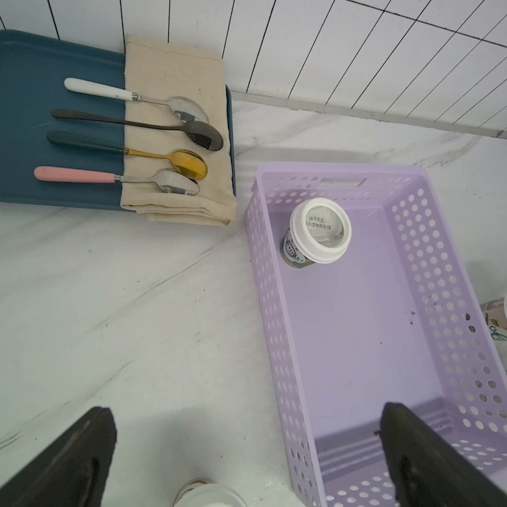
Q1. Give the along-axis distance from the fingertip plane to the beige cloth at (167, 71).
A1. about 38.5 cm

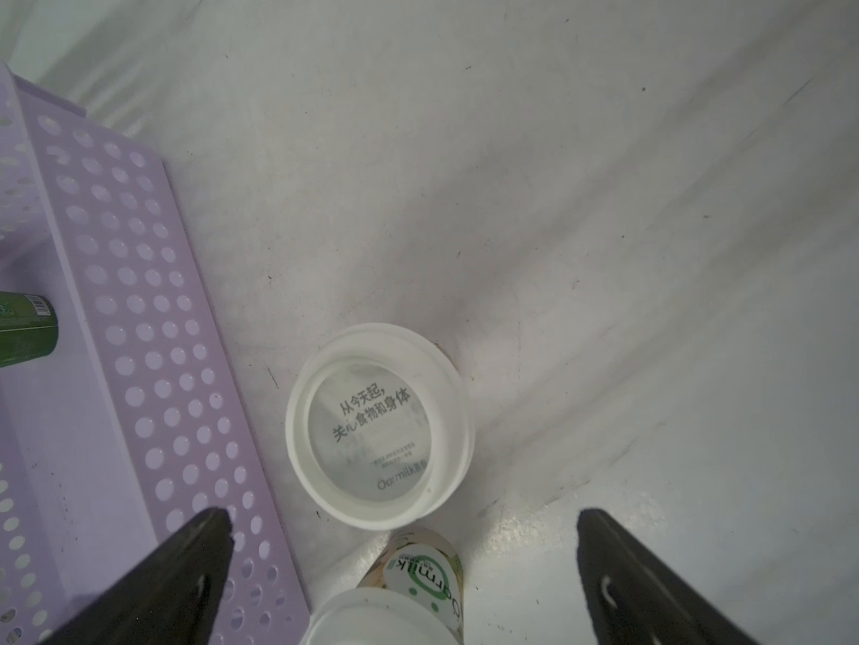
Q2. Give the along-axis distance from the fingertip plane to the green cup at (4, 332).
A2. about 15.6 cm

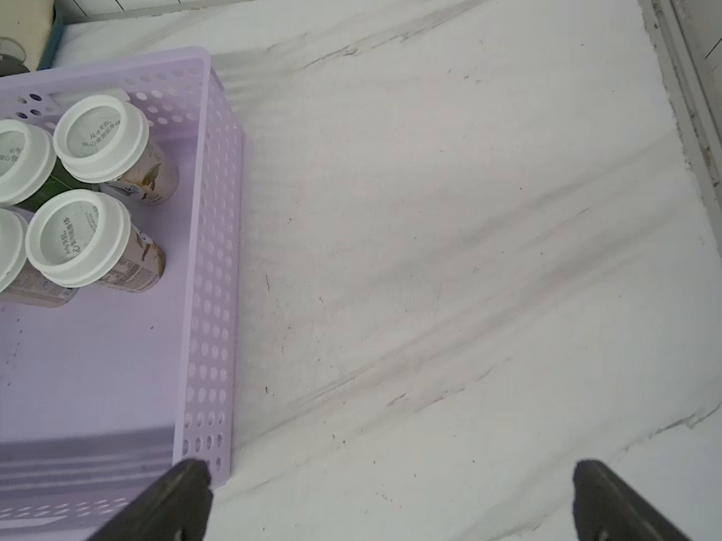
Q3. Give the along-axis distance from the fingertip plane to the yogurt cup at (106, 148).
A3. about 23.6 cm

